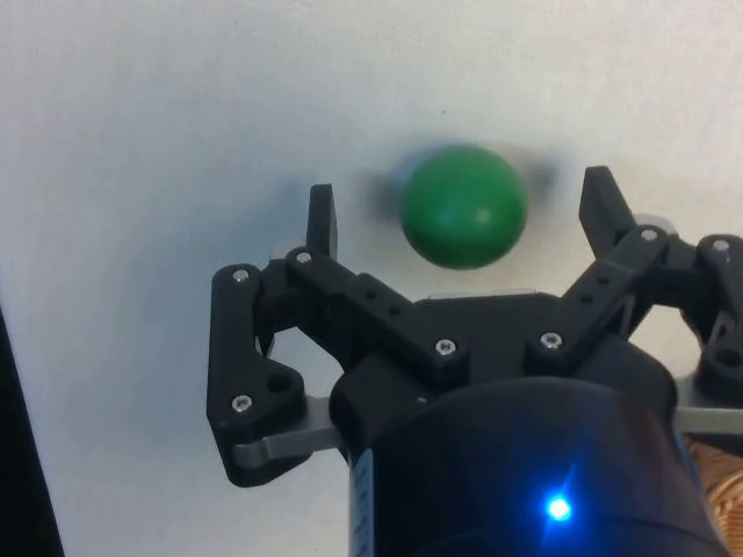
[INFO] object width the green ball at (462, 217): 42 mm
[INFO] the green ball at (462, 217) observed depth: 228 mm
